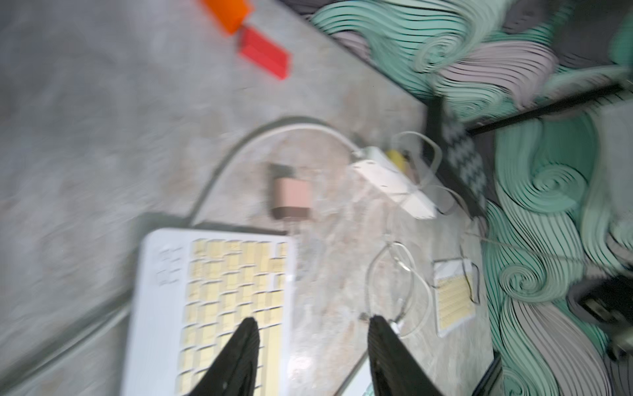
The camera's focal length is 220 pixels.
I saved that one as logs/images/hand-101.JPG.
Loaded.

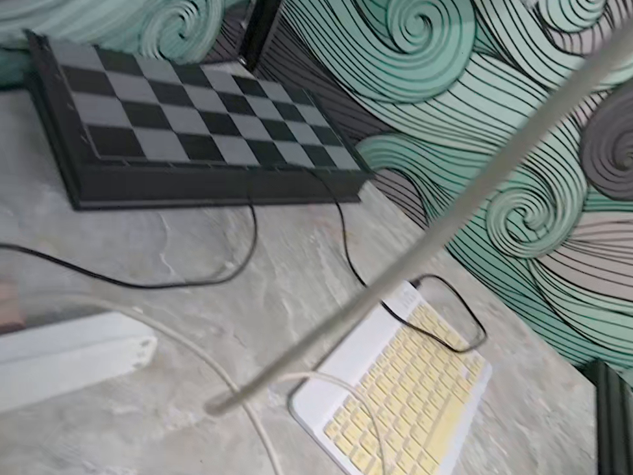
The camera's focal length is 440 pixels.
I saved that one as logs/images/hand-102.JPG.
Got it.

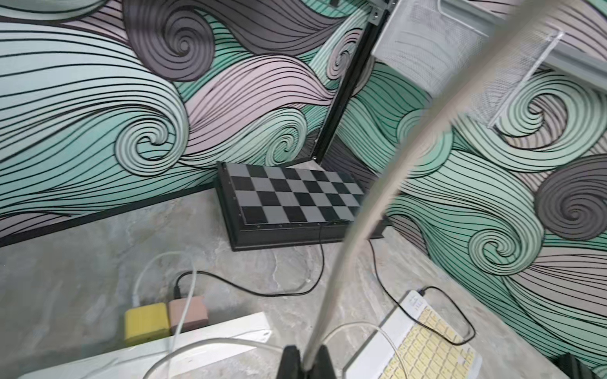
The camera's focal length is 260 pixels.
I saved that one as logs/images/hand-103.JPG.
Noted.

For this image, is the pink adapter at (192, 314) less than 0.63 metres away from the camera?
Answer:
yes
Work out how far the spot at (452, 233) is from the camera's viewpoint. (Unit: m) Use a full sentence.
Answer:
The spot at (452, 233) appears at a camera distance of 0.639 metres.
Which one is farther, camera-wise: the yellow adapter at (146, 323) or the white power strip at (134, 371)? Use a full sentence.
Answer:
Depth comparison of the yellow adapter at (146, 323) and the white power strip at (134, 371): the farther is the yellow adapter.
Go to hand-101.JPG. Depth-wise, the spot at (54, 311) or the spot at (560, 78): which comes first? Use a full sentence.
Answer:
Of the spot at (54, 311) and the spot at (560, 78), the camera is closer to the spot at (54, 311).
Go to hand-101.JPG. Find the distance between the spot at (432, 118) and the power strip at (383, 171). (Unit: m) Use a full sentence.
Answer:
The straight-line distance between the spot at (432, 118) and the power strip at (383, 171) is 0.338 metres.
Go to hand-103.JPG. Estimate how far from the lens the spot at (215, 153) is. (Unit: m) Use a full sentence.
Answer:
From the lens, the spot at (215, 153) is about 0.531 metres away.
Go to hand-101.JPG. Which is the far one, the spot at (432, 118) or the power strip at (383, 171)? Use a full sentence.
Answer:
From the camera's viewpoint, the farther of the spot at (432, 118) and the power strip at (383, 171) is the spot at (432, 118).
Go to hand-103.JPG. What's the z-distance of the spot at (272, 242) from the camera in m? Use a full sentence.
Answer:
By my estimate, the spot at (272, 242) is 0.451 metres from the camera.
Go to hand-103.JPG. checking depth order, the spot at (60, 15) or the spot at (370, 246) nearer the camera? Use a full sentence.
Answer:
Between the spot at (60, 15) and the spot at (370, 246), the one more in the foreground is the spot at (60, 15).
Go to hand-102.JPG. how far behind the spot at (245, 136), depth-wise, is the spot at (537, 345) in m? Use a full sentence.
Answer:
Seen from the camera, the spot at (537, 345) lies further off than the spot at (245, 136) by about 0.092 metres.
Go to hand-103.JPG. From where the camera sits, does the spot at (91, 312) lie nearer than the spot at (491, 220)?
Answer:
yes
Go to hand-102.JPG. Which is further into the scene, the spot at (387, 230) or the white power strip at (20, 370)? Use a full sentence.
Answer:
As for the spot at (387, 230) and the white power strip at (20, 370), the farther away is the spot at (387, 230).
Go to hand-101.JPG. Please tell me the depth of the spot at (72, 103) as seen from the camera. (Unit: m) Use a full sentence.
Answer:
In camera coordinates, the spot at (72, 103) has a depth of 0.172 metres.
